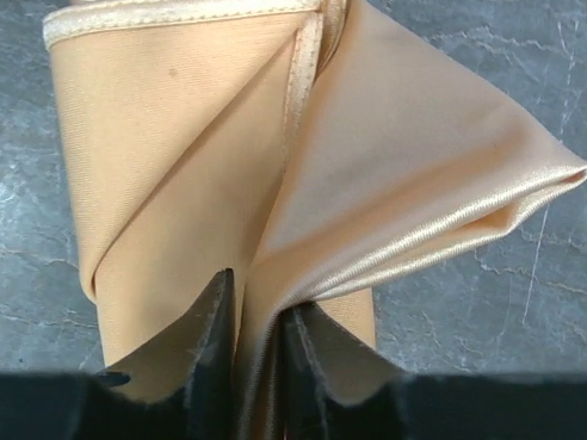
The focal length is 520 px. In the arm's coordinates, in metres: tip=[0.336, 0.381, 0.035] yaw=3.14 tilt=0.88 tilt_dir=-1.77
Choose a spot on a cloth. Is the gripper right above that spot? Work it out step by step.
Cloth: at (240, 137)
Going straight down, the gripper lands at: (240, 271)
Offset right in the image ≈ -0.003 m
Offset up in the image ≈ 0.043 m
Image right, in the arm's axes = (cos(yaw), sin(yaw)) = (cos(3.14), sin(3.14)) = (-1.000, 0.002)
Image up, in the arm's axes = (-sin(yaw), cos(yaw)) = (-0.002, -1.000)
Move = offset right × image right + offset up × image up = -0.003 × (-1.000, 0.002) + 0.043 × (-0.002, -1.000) = (0.003, -0.043) m
New position = tip + move = (0.336, 0.381) + (0.003, -0.043) = (0.339, 0.338) m
Distance to move = √(0.003² + (-0.043)²) = 0.043 m
Lined up (within 0.02 m)? 0.043 ≥ 0.02, so no
